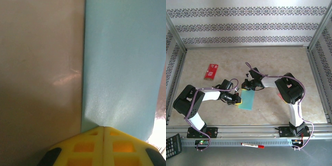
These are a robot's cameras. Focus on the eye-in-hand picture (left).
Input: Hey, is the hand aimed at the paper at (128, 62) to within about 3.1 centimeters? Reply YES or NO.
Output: NO
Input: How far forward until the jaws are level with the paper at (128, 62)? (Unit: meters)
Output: Approx. 0.017 meters
